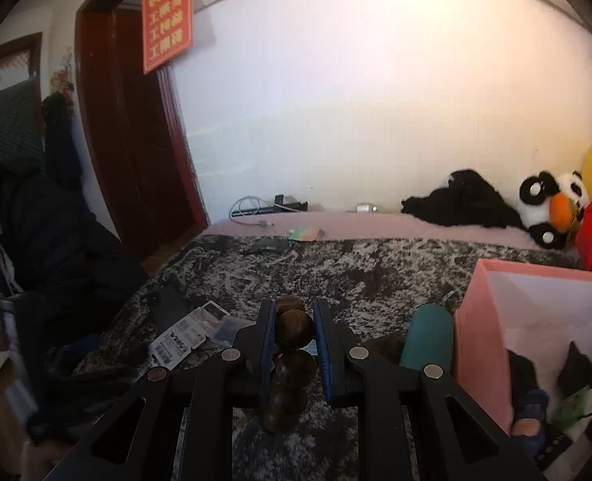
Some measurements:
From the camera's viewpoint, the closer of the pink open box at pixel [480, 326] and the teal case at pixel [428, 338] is the pink open box.
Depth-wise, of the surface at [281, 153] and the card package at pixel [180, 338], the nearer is the card package at pixel [180, 338].
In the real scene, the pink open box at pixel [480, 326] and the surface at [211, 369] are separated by two hundred seventy-eight millimetres, point to point.
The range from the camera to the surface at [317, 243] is five hundred sixty millimetres.
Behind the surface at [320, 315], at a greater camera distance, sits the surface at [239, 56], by five hundred fifteen millimetres.
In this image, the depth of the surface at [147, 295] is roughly four hundred sixty-five millimetres.
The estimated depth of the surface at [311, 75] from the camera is five hundred ninety-four millimetres.
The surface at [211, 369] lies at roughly sixty-seven millimetres from the camera.
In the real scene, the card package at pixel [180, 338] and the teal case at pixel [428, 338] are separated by three hundred seventy-five millimetres, point to point.
